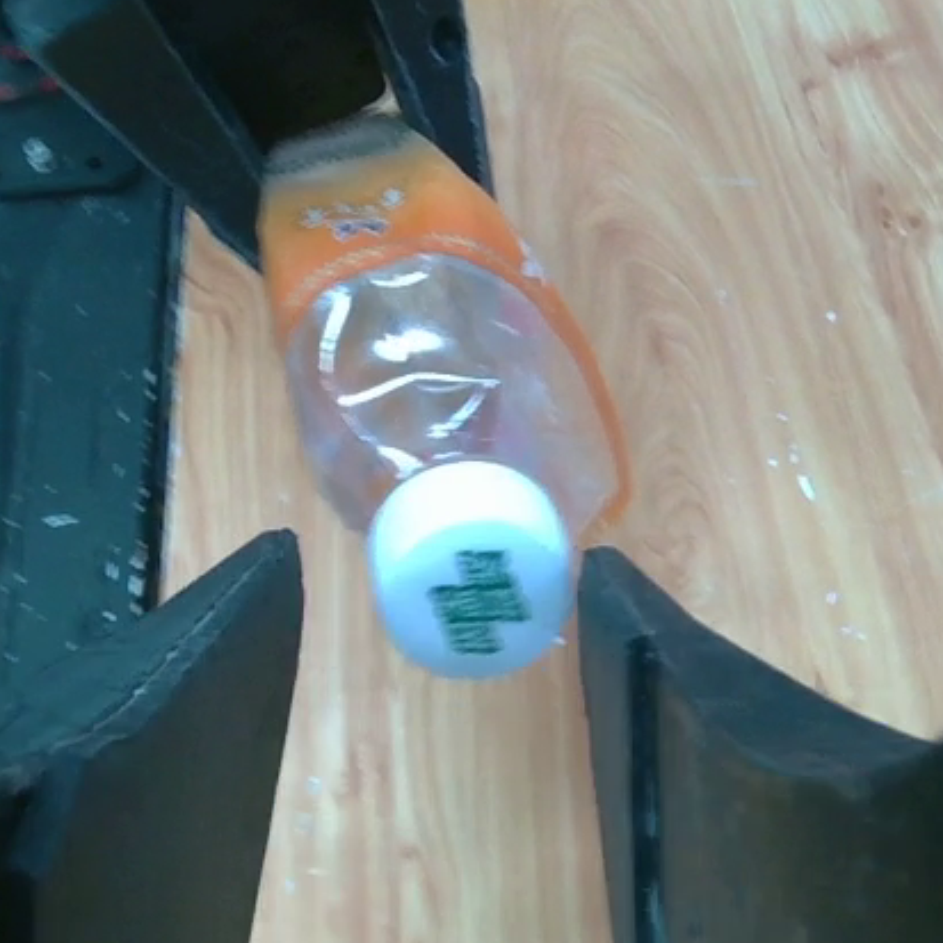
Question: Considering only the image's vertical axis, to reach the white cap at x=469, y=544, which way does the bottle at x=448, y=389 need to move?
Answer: down

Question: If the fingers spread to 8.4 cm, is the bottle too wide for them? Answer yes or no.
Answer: no

